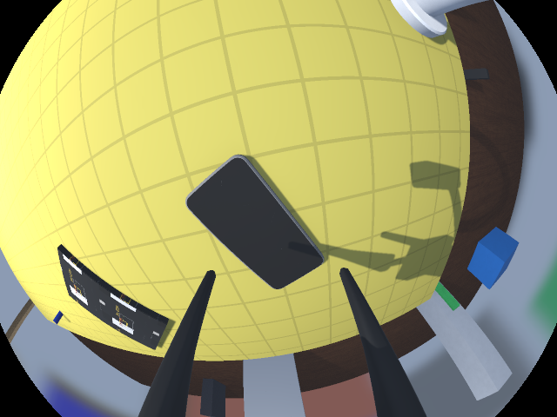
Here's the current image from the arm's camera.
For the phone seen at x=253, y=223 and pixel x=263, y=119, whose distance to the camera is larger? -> phone seen at x=253, y=223
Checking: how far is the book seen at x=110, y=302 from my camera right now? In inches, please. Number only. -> 7.6
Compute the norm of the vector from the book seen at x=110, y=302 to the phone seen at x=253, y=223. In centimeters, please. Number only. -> 29.3
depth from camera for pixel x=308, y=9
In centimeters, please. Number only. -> 9.9
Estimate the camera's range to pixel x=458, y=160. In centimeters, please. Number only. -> 17.4
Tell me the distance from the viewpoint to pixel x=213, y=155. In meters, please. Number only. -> 0.147
